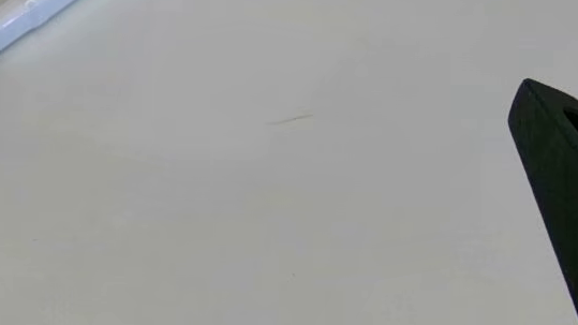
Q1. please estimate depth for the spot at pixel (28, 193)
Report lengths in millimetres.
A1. Approx. 259 mm

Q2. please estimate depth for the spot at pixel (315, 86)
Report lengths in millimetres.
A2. Approx. 324 mm

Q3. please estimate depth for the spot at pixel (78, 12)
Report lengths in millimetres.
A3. Approx. 330 mm

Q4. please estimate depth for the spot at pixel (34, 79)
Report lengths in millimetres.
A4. Approx. 298 mm

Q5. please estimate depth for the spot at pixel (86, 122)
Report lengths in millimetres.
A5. Approx. 287 mm

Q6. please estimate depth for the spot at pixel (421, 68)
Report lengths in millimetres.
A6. Approx. 344 mm

